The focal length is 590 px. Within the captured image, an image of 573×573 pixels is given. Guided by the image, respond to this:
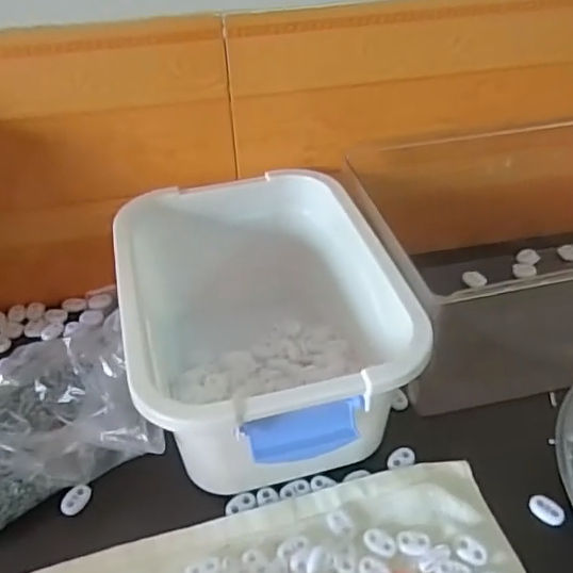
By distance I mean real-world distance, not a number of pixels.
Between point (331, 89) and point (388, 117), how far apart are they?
0.200 feet

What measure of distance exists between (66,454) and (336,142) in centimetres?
34.1

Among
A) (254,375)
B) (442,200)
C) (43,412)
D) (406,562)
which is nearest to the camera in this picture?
(406,562)

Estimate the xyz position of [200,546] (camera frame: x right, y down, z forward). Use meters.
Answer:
(-0.057, 0.173, 0.394)

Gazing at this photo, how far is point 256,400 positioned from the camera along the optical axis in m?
0.339

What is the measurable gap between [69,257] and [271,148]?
0.796 feet

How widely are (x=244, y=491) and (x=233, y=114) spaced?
0.303 m

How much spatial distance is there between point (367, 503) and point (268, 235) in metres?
0.247

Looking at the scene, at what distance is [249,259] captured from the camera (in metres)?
0.541

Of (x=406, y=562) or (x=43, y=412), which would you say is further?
(x=43, y=412)

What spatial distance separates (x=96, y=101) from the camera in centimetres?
47.6

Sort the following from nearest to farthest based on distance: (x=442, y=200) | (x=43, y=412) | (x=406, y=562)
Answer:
(x=406, y=562)
(x=43, y=412)
(x=442, y=200)

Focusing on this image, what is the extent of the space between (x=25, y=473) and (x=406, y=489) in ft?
0.869

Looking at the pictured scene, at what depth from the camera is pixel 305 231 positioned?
541mm

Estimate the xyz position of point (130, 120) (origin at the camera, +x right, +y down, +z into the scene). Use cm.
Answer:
(-13.0, -13.8, 49.5)

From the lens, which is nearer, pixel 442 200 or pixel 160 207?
pixel 160 207

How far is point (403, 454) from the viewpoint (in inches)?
17.34

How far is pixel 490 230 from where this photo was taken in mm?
632

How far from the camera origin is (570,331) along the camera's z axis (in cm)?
53.8

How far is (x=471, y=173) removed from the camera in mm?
565

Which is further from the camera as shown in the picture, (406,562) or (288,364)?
(288,364)

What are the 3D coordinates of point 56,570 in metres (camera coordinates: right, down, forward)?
(-0.147, 0.182, 0.381)

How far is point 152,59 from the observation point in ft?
1.522
